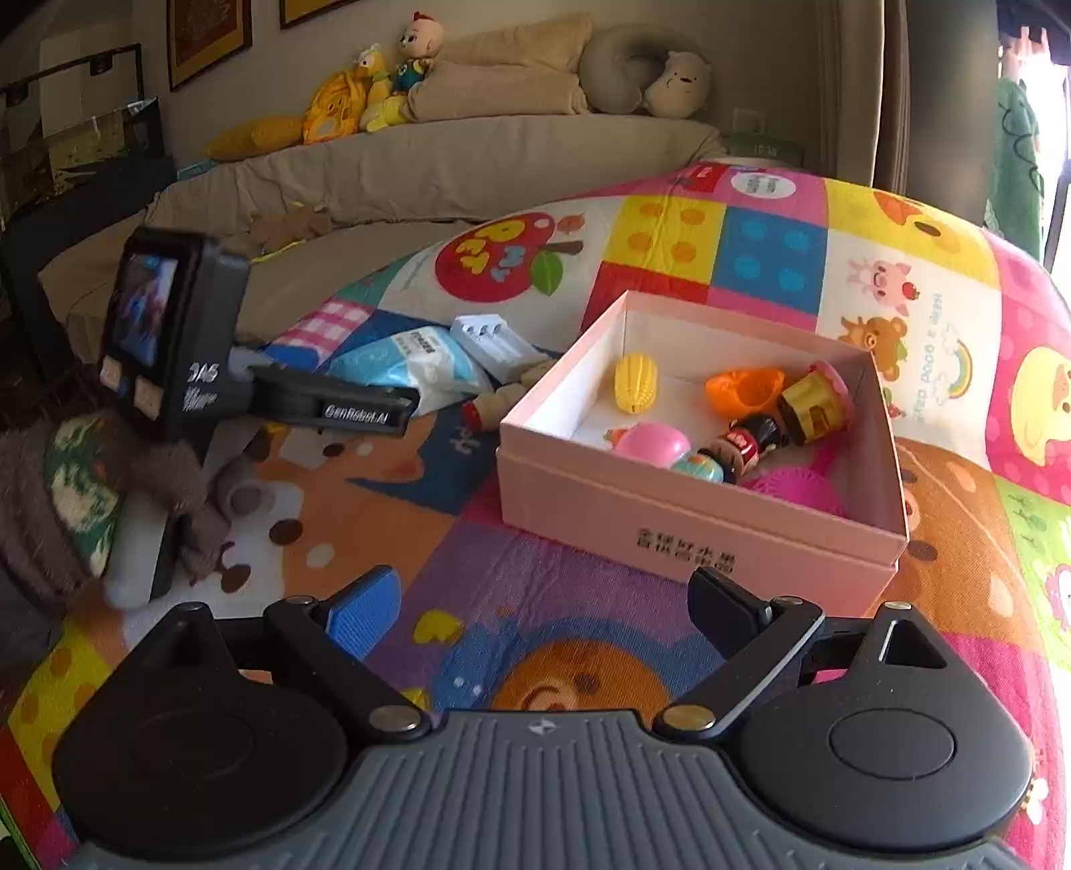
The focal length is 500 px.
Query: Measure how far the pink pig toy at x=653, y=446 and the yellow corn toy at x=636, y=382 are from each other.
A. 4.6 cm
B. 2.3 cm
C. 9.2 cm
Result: C.
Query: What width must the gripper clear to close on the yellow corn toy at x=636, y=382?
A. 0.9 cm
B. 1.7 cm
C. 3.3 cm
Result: C.
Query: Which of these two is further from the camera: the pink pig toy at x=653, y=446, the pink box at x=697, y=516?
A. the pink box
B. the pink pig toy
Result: B.
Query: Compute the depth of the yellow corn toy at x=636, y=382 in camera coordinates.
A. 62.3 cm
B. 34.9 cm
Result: B.
